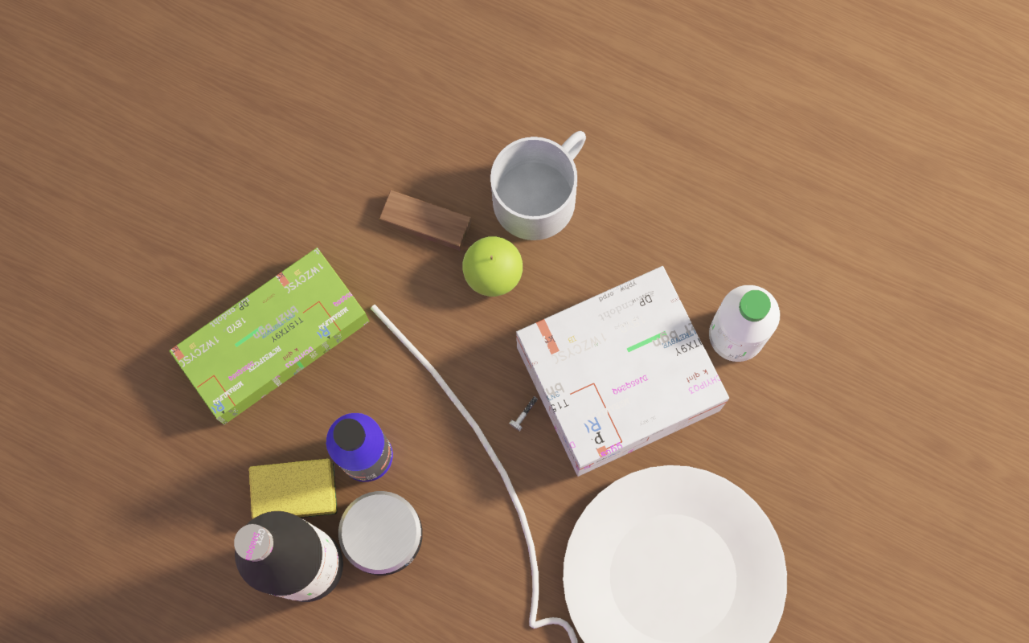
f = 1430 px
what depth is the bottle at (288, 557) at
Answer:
1.27 m
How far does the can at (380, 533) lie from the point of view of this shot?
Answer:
1.46 m
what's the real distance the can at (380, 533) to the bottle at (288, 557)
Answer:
0.21 m
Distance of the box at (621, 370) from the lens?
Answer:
1.46 m
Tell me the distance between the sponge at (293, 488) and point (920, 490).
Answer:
0.66 m
